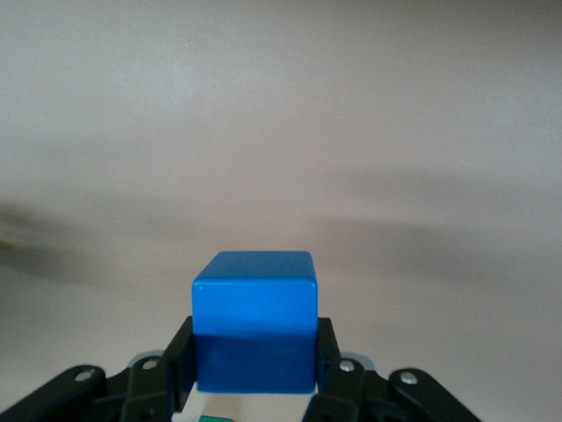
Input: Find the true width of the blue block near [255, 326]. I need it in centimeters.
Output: Looks like 5.1 centimeters.
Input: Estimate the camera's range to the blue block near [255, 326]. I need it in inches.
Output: 5.4 inches from the camera.
